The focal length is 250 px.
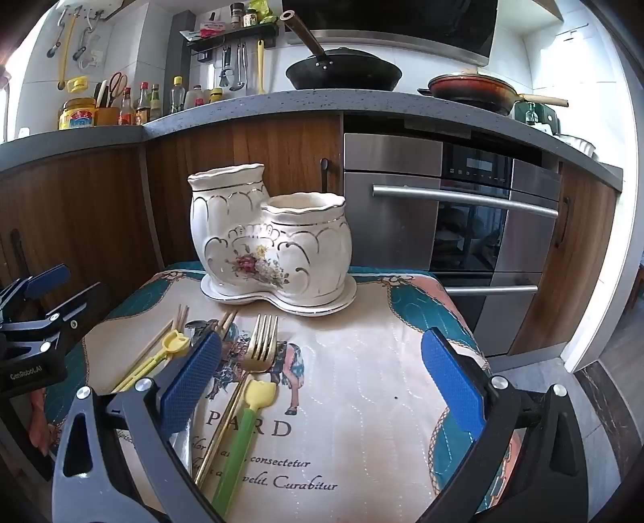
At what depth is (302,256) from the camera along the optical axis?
20.8 cm

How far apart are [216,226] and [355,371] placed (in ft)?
0.58

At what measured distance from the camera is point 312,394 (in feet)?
0.55

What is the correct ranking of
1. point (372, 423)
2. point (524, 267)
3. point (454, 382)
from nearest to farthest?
point (454, 382), point (372, 423), point (524, 267)

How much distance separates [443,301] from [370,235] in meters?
0.26

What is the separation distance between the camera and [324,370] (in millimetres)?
189

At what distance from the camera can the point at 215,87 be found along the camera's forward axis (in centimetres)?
80.6

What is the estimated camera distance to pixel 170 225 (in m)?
0.52

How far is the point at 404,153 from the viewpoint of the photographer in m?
0.42

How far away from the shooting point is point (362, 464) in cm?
11.2

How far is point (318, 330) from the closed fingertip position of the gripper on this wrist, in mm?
110

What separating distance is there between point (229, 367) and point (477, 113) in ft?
1.85

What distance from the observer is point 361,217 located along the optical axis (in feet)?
1.59

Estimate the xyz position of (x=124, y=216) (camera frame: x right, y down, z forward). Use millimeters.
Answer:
(-434, -106, 419)

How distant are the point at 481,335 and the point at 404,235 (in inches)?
16.27

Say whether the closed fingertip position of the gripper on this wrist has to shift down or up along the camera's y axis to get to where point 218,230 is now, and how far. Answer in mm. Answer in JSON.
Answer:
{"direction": "up", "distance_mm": 68}

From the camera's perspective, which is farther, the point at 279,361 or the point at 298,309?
the point at 298,309

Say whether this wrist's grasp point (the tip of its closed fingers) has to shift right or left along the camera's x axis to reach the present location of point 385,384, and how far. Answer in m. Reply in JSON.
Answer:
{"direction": "right", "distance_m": 0.050}

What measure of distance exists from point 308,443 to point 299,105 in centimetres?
46.9

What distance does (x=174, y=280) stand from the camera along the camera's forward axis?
315mm

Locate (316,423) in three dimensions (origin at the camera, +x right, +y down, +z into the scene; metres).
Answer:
(-0.001, 0.108, 0.143)

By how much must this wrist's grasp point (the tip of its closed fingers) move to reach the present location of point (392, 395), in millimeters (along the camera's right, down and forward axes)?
(54, 62, 31)

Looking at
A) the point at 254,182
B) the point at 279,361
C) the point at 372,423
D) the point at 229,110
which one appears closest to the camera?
the point at 372,423

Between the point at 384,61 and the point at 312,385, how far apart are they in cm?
73.3

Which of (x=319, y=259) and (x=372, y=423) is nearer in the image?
(x=372, y=423)

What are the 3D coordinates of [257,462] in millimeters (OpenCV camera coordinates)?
(-38, 123, 113)

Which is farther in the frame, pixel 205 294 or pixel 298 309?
pixel 205 294
